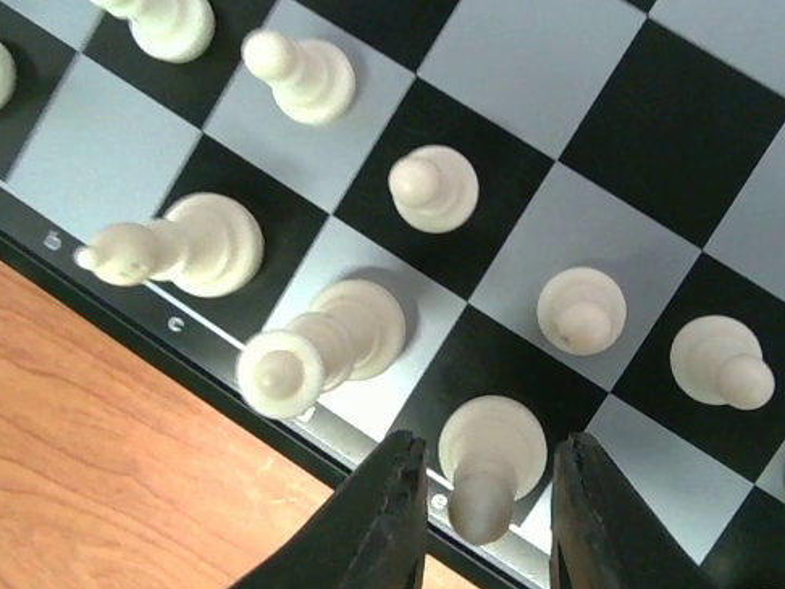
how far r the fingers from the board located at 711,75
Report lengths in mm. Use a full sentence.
Right now, the board is 77 millimeters from the gripper tips.
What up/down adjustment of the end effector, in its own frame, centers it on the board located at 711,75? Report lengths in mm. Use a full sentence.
The up/down move of the end effector in its own frame that lines it up with the board located at 711,75 is 47 millimeters up.
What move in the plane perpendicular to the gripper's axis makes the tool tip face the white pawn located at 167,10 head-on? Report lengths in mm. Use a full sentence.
To face the white pawn located at 167,10 head-on, the hand should translate 61 millimeters left and 57 millimeters up.
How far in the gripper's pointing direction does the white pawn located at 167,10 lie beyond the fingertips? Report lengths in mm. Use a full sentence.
Projected onto the approach axis, the distance from the fingertips to the white pawn located at 167,10 comes to 52 millimeters.
